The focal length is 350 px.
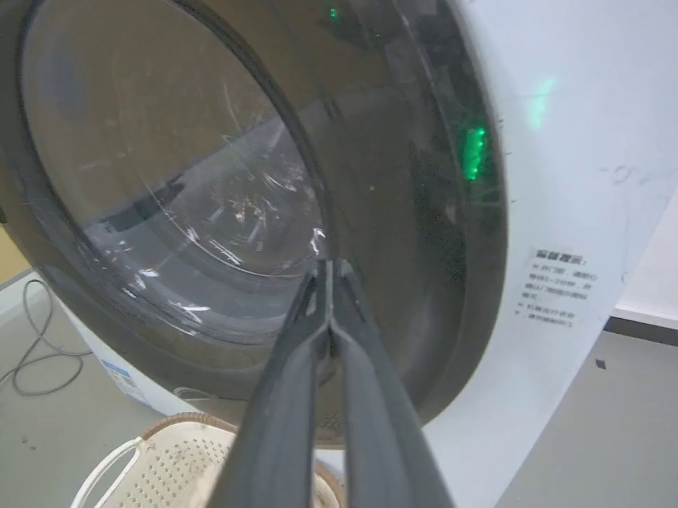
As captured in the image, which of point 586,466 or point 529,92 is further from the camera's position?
point 586,466

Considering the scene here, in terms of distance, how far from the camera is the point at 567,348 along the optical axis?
21.5 cm

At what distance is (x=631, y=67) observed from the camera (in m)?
0.133

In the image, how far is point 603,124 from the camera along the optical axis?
5.79 inches

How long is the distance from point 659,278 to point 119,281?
896 mm

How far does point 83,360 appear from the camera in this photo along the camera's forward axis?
749mm

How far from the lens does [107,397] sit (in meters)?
0.672

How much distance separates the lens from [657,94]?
135 millimetres

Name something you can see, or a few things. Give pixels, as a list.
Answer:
- door (402, 211)

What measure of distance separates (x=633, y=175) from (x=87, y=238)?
1.496ft

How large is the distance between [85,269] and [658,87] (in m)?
0.476

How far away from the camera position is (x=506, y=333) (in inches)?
8.76

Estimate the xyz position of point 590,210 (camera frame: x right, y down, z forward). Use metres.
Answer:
(0.120, -0.021, 0.167)

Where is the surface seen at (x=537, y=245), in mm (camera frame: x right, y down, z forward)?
(105, -5, 185)

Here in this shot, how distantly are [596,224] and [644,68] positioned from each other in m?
0.069

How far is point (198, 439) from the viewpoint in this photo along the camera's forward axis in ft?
1.597

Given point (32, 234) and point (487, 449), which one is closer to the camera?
point (487, 449)

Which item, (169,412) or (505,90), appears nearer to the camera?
(505,90)
